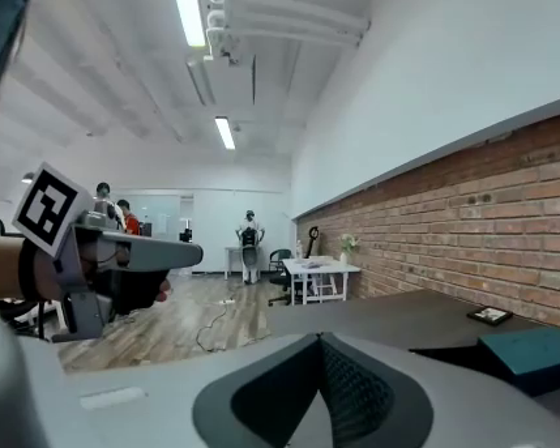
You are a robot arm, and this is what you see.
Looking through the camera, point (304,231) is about 3.78m away.
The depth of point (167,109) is 3.40m.
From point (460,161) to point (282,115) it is 3.24m.
